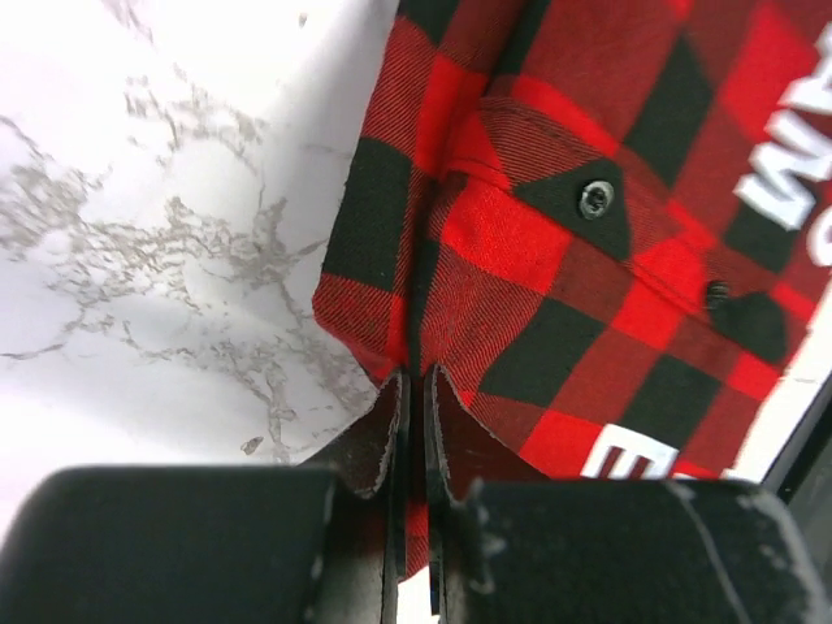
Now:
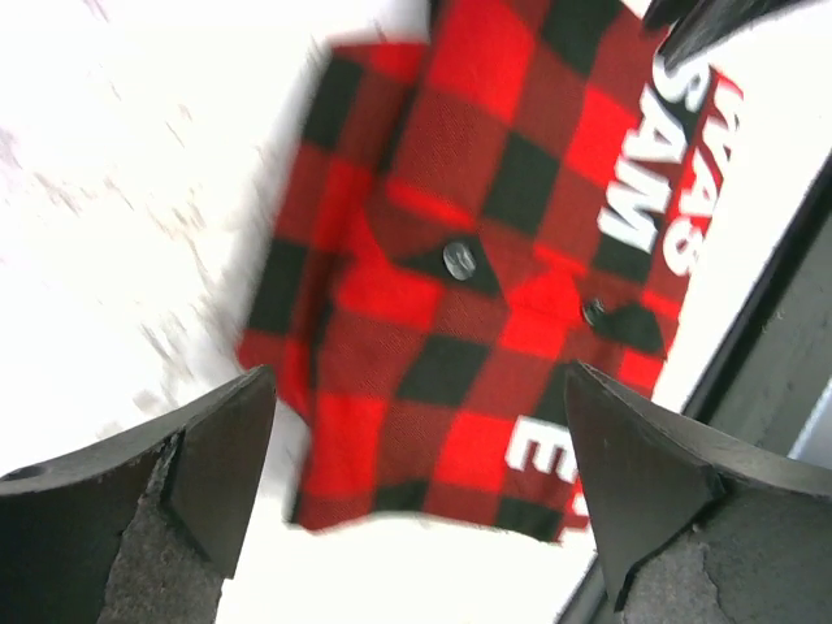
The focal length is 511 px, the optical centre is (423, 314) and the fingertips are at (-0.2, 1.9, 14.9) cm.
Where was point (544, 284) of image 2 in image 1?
[671, 251]
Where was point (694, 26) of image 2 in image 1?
out of view
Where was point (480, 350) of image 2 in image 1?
[588, 326]
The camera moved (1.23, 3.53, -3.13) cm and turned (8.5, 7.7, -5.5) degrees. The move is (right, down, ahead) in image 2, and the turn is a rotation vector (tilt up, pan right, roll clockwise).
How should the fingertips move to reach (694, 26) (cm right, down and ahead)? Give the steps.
Match in image 1: out of view, so can't triangulate
Depth: about 17.3 cm
Right of the camera: about 9.3 cm
Down from the camera: about -9.9 cm
Offset = (right, down, depth) - fingertips = (9.3, -9.9, 17.3) - (-0.2, 1.9, 14.9) = (9.5, -11.8, 2.4) cm
Between the fingers? no
